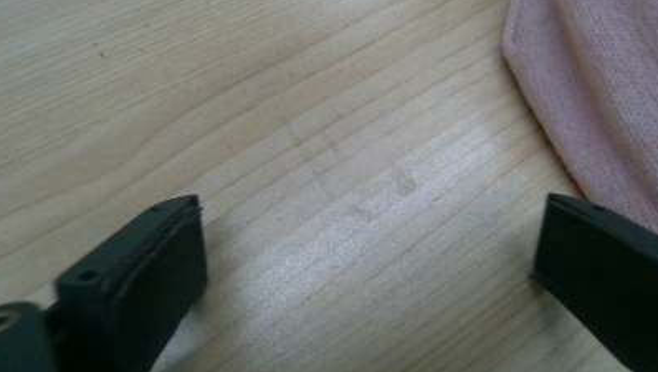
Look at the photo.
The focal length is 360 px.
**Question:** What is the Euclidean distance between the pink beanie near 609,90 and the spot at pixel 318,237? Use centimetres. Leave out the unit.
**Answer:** 10.4

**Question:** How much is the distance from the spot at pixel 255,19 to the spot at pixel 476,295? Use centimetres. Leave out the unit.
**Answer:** 12.2

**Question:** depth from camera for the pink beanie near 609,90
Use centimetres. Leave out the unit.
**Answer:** 11.3

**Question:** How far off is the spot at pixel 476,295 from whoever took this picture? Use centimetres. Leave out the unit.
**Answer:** 9.8

